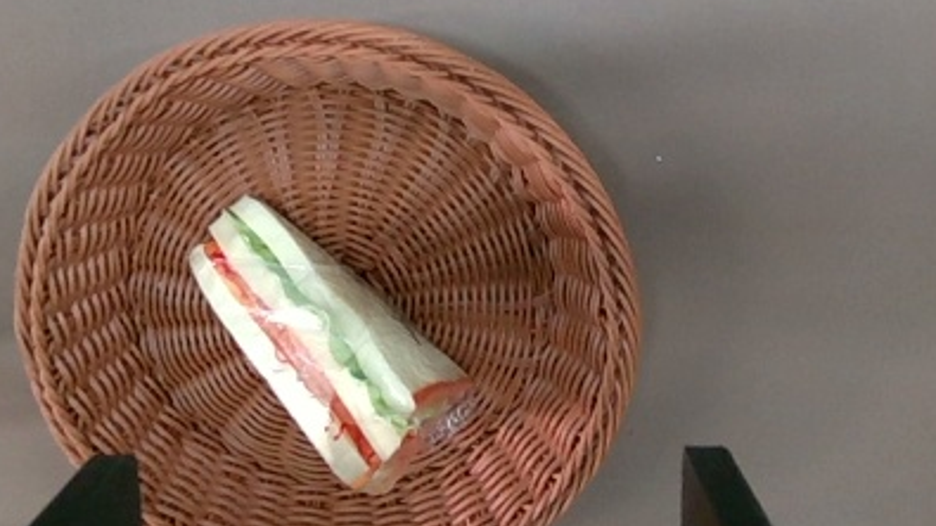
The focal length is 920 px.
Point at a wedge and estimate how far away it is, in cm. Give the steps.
Pixel: (328, 344)
Endpoints: (267, 383), (374, 293)
Apparent size = sqrt((374 - 267)^2 + (383 - 293)^2) = 140 px
Real size ≈ 6.1 cm
Distance from the camera = focal length * real size / apparent size = 920 * 6.1 / 140 = 40.1 cm
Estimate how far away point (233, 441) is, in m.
0.495
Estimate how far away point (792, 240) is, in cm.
48.0
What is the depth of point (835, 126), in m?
0.467
